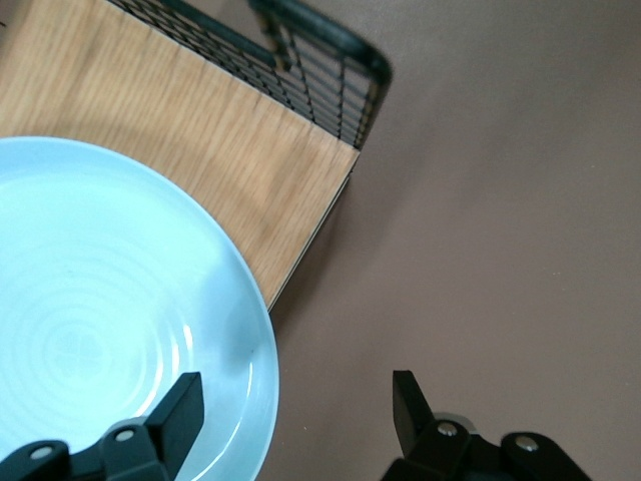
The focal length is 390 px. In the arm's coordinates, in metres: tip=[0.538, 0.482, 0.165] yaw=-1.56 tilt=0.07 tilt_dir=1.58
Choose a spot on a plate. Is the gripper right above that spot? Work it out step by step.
Plate: at (127, 291)
Spot straight below the gripper: (322, 289)
Error right in the picture ≈ -0.072 m
Error up in the picture ≈ 0.040 m
Picture right, in the arm's axes = (cos(yaw), sin(yaw)) = (cos(-1.56), sin(-1.56)) = (0.011, -1.000)
Picture up, in the arm's axes = (-sin(yaw), cos(yaw)) = (1.000, 0.011)
Move = error right × picture right + error up × picture up = -0.072 × (0.011, -1.000) + 0.040 × (1.000, 0.011) = (0.039, 0.072) m
New position = tip + move = (0.538, 0.482) + (0.039, 0.072) = (0.577, 0.554) m
Distance to move = √(0.039² + 0.072²) = 0.082 m
Lined up (within 0.02 m)? 0.082 ≥ 0.02, so no
